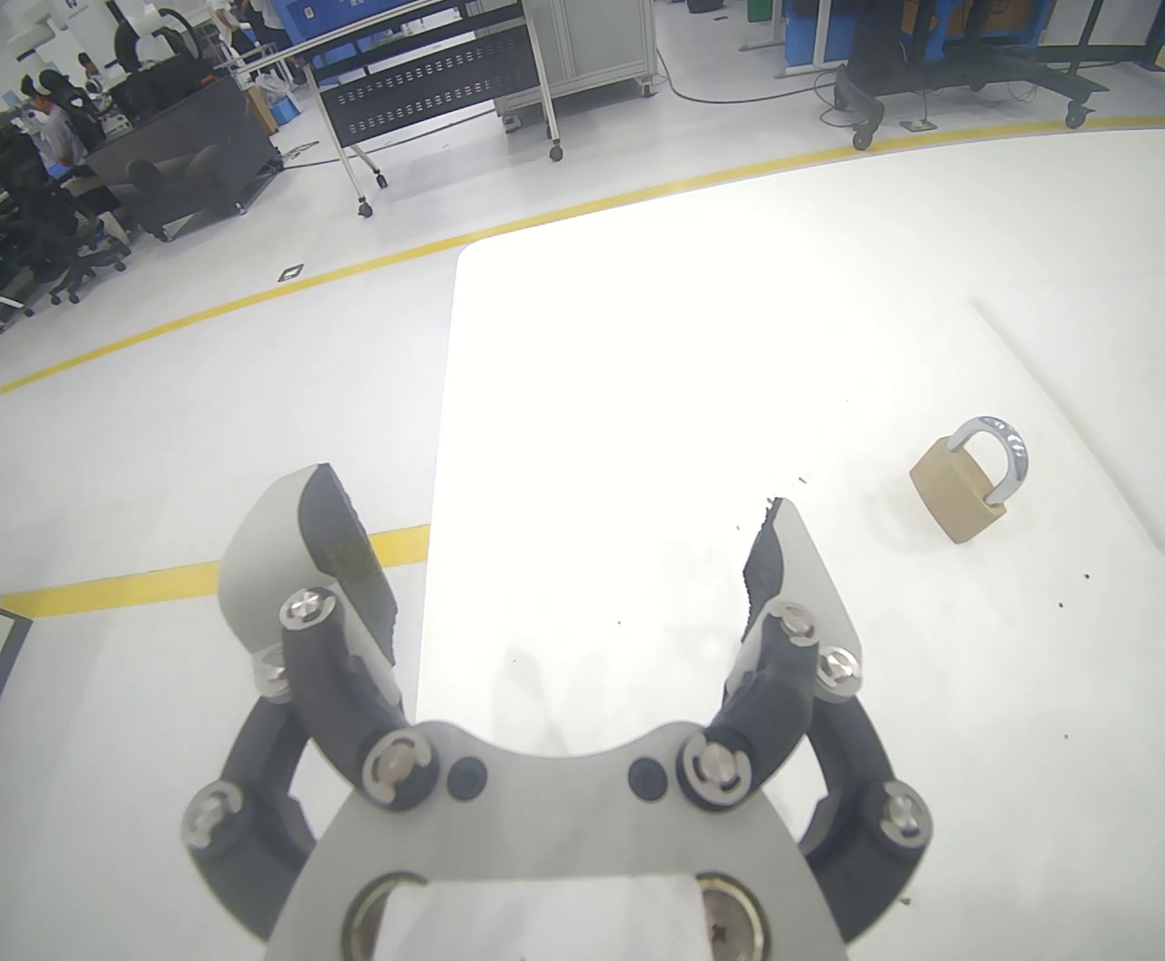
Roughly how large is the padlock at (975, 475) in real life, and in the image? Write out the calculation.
Actual size ≈ 4.3 cm
Edges: (947, 437), (1004, 514)
Size in the image = sqrt((1004 - 947)^2 + (514 - 437)^2) = 96 px
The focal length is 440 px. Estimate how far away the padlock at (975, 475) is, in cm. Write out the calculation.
Depth = focal length * actual size / size in the image = 440 * 4.3 / 96 = 19.7 cm
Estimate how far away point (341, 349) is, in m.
1.611
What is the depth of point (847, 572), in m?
0.217
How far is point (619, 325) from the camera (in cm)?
34.5
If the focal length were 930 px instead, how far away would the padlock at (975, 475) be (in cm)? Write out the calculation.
Depth = focal length * actual size / size in the image = 930 * 4.3 / 96 = 41.7 cm
